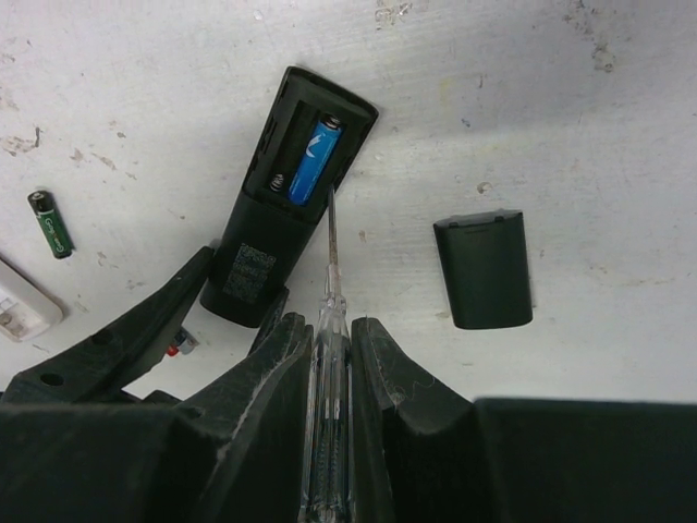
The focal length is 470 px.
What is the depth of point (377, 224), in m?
0.231
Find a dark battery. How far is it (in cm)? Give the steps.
Pixel: (39, 198)
Endpoints: (36, 191), (67, 256)
Size in the image = sqrt((67 - 36)**2 + (256 - 191)**2) = 72 px
True size ~ 4.3 cm
Distance from the camera = focal length * true size / size in the image = 470 * 4.3 / 72 = 28.1 cm
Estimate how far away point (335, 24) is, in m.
0.176
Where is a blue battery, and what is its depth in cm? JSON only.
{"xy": [325, 136], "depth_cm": 19.2}
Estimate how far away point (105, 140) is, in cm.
23.1
